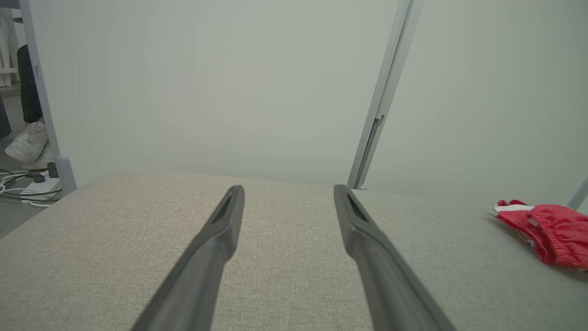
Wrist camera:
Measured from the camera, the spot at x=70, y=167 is 724 millimeters away.
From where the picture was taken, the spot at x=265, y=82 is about 667 millimeters away.
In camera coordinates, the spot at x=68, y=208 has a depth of 316 millimeters.
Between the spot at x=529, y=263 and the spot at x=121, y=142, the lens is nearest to the spot at x=529, y=263.
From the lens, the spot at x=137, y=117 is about 674 millimeters away.
